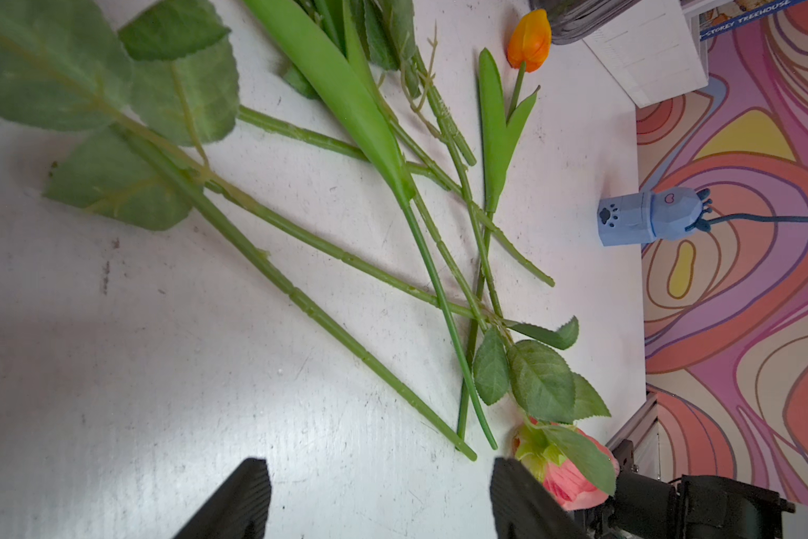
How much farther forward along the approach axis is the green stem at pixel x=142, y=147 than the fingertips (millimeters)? 53 mm
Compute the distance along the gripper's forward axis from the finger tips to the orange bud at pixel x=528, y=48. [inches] 11.0 in
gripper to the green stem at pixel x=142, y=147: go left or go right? Left
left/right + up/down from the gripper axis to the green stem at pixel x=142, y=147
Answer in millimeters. 73 mm to the left, then 73 mm up
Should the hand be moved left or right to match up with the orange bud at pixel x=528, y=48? Right
